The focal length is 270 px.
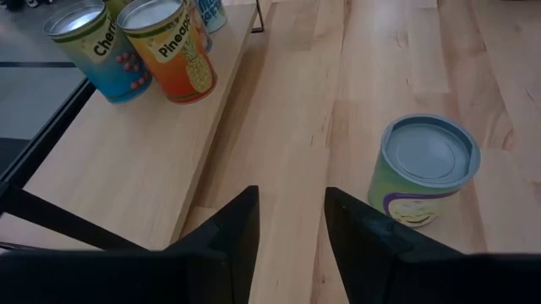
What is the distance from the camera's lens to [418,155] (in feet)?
0.67

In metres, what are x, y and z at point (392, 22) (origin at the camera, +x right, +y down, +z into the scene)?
(0.188, -0.207, 0.423)

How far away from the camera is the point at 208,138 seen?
0.29 metres

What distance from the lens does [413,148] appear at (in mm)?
207

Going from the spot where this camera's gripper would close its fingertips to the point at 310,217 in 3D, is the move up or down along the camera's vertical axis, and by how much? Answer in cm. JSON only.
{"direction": "down", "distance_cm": 4.3}

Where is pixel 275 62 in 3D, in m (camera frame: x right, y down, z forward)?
(0.004, -0.140, 0.416)

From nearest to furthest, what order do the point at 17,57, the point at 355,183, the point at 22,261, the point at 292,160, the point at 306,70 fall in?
the point at 22,261, the point at 355,183, the point at 292,160, the point at 306,70, the point at 17,57

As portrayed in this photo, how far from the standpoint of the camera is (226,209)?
0.270ft

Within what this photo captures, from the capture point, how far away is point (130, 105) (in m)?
0.34

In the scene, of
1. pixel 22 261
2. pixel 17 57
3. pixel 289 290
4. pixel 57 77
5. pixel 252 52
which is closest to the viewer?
pixel 22 261

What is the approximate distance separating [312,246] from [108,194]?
0.21m

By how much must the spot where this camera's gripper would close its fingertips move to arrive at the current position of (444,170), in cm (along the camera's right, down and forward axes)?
(11.2, -0.8, 8.4)

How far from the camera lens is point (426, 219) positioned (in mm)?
227

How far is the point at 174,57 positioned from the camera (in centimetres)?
28.1

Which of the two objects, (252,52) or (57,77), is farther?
(57,77)

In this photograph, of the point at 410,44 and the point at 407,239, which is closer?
the point at 407,239

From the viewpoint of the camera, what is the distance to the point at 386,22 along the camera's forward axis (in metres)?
0.42

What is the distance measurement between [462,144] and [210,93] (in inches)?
10.28

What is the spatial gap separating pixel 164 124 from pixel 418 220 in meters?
0.28

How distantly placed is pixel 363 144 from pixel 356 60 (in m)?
0.15

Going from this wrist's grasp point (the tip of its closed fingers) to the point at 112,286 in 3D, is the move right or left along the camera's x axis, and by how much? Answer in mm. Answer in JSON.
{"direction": "left", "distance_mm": 31}

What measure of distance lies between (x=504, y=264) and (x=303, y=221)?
0.782 ft

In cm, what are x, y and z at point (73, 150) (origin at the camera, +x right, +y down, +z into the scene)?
(-23.2, -0.5, 31.5)

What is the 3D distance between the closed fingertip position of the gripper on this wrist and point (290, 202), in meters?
0.18

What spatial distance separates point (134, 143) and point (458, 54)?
0.42 meters

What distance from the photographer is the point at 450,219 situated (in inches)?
9.66

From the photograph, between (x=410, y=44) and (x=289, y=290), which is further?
(x=410, y=44)
